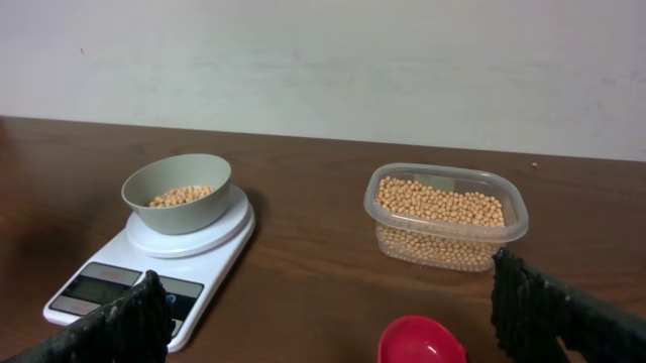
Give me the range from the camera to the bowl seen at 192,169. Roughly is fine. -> 42 cm.
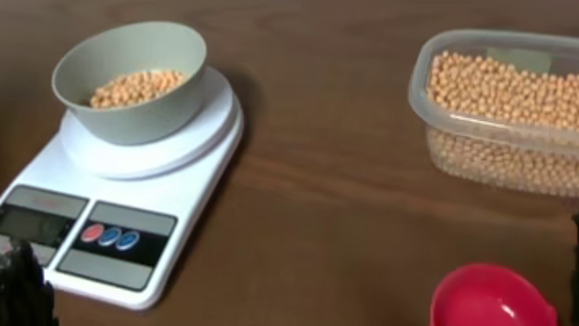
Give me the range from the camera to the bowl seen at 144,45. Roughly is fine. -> 46 cm.
